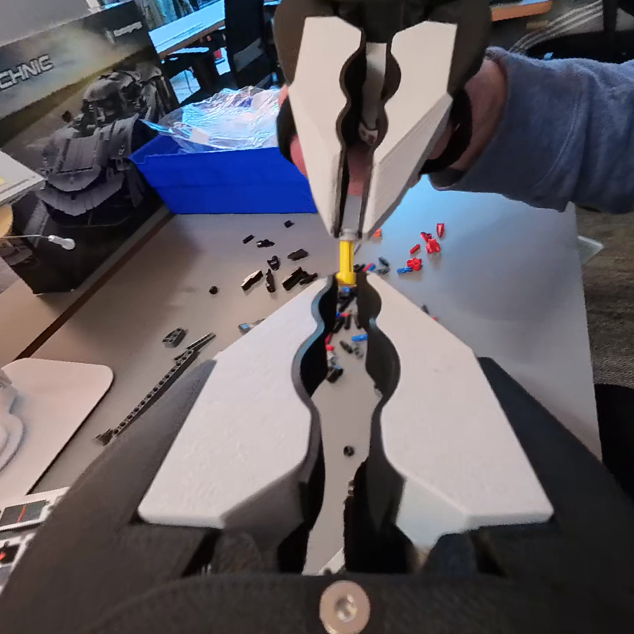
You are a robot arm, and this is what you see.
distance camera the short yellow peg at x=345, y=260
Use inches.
Its depth is about 5.7 inches.
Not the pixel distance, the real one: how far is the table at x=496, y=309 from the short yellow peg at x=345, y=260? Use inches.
11.0 inches or so.
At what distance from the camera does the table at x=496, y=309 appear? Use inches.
14.8 inches.
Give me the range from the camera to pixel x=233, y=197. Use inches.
Somewhere near 24.3 inches.
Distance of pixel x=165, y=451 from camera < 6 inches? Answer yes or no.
yes
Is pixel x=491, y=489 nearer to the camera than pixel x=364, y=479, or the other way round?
Pixel x=491, y=489 sits closer.
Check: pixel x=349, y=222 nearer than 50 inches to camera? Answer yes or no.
yes
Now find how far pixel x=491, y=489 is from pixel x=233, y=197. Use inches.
It comes to 23.9 inches.
